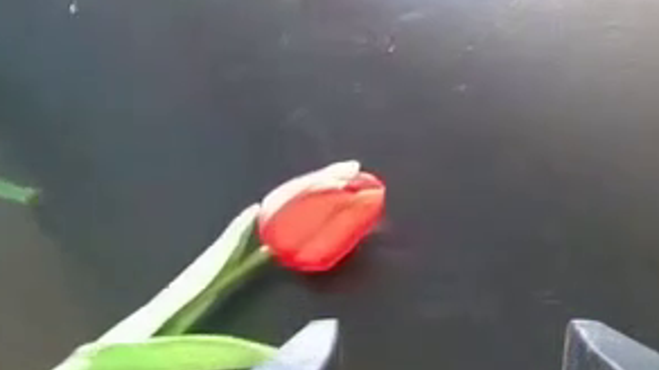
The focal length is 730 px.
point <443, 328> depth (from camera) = 10.1 inches
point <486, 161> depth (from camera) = 11.2 inches
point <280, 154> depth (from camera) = 12.3 inches
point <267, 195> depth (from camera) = 10.8 inches
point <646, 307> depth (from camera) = 9.5 inches
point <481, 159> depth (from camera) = 11.3 inches
